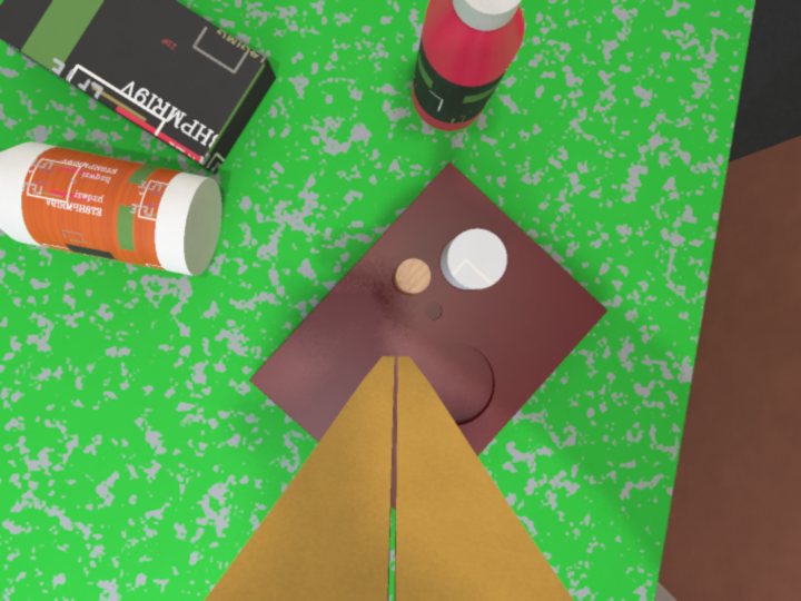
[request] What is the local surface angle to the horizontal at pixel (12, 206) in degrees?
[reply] about 21°
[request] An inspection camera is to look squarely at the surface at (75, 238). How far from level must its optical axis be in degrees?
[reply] about 43°
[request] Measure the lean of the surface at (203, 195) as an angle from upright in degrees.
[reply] about 0°
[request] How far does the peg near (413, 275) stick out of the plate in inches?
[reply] about 1.1 inches
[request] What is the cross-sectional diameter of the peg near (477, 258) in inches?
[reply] about 1.4 inches
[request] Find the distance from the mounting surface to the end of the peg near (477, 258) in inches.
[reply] about 1.2 inches
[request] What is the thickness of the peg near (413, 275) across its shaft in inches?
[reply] about 0.8 inches
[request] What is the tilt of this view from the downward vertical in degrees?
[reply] about 3°
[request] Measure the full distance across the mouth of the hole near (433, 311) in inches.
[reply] about 0.4 inches
